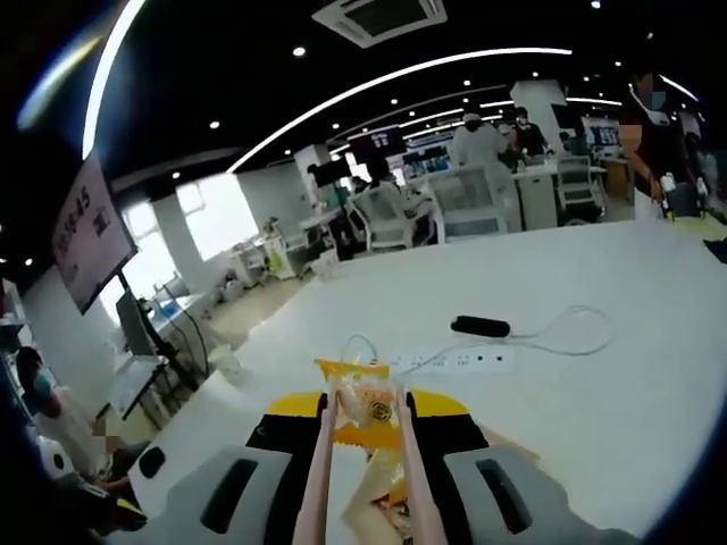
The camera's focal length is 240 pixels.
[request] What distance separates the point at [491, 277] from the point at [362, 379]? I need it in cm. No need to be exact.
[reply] 55cm
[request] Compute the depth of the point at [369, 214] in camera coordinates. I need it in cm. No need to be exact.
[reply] It's about 201cm away.
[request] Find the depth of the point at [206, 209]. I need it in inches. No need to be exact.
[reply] Roughly 161in from the viewpoint.
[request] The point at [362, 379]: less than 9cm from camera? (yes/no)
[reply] No
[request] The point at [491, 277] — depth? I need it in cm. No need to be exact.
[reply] Approximately 57cm.
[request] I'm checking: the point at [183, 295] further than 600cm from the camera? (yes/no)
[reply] No
